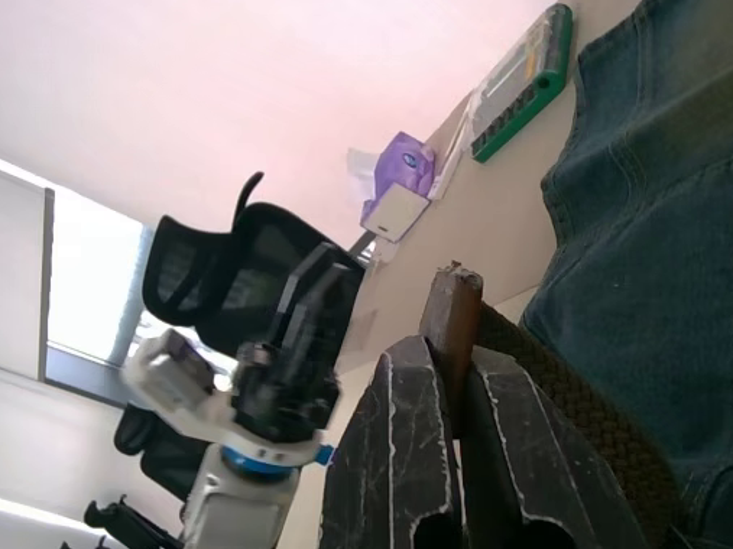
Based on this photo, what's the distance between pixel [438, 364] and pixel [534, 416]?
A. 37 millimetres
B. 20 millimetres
B.
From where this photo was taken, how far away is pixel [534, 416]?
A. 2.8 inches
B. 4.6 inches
A.
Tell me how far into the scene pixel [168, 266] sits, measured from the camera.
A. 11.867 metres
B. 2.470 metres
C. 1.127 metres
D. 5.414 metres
C.
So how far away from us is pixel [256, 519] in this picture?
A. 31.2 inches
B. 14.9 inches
B.
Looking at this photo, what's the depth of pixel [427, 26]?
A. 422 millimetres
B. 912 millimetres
B.
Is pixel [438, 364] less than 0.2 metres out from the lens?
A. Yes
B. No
A.
